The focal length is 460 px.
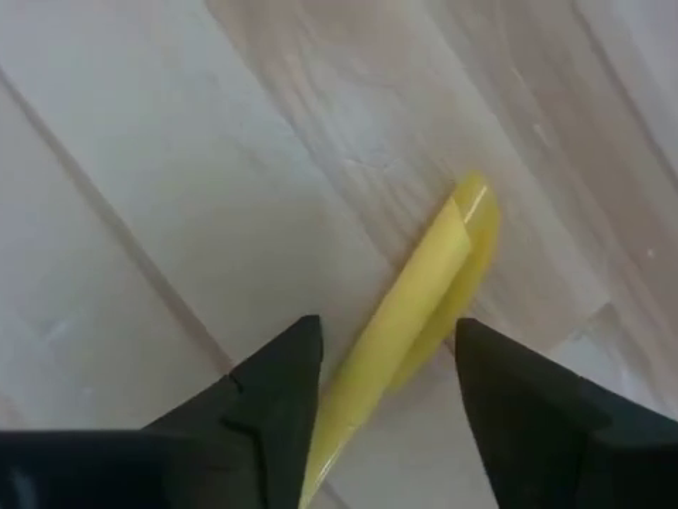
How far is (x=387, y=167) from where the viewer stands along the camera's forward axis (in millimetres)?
98

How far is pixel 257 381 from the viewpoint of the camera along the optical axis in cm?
7.3

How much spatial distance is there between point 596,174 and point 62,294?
0.118m

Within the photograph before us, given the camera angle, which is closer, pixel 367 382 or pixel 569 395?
pixel 569 395

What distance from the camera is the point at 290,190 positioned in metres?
0.095

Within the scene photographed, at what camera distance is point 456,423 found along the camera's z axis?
10.6 centimetres

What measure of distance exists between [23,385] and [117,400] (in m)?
0.018

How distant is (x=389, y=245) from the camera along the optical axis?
0.099m

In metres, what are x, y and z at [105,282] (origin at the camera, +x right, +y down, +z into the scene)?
(-0.046, 0.005, 0.091)

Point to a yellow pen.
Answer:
[421, 304]

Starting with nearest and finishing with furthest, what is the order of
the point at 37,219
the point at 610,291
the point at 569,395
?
the point at 569,395 → the point at 37,219 → the point at 610,291

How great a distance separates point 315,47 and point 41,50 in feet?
0.169

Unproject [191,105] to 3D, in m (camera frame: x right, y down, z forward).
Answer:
(-0.029, -0.029, 0.091)

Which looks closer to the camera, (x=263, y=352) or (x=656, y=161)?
(x=263, y=352)

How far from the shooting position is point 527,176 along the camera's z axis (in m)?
0.103

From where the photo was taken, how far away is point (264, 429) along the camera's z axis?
0.205 feet

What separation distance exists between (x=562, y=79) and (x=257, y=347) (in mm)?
89

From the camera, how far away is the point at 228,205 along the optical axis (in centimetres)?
9.3
